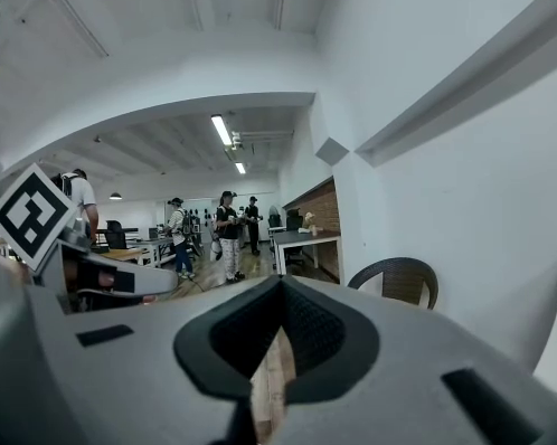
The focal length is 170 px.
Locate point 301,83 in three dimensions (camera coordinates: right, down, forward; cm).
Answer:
(21.5, -127.7, 123.0)

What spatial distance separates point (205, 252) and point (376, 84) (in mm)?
6203

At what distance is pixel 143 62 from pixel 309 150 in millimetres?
2619

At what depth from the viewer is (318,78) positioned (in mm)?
1242

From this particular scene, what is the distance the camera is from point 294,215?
11.739ft

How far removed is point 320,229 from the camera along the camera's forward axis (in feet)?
8.77

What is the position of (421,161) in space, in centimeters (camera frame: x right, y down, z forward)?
(81.4, -31.5, 74.2)

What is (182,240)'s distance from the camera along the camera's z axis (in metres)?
3.71

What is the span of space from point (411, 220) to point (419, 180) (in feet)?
0.87

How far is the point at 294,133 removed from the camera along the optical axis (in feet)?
10.65

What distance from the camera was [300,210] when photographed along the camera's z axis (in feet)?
14.17

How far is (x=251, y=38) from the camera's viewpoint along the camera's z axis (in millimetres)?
1172

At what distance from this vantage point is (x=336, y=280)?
2.40m

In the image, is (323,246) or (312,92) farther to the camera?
(323,246)

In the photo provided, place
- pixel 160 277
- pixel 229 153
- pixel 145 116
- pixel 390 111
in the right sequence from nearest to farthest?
pixel 160 277 < pixel 390 111 < pixel 145 116 < pixel 229 153

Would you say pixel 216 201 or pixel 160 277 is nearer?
pixel 160 277

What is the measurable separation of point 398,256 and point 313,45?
2.26 meters

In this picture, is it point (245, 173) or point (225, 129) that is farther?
point (245, 173)

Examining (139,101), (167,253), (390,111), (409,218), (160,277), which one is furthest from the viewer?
(167,253)

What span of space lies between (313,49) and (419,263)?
2199 millimetres

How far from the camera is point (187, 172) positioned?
5421 mm

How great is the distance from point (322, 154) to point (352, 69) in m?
0.79

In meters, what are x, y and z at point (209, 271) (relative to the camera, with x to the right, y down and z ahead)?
(-1.554, 1.139, 3.714)
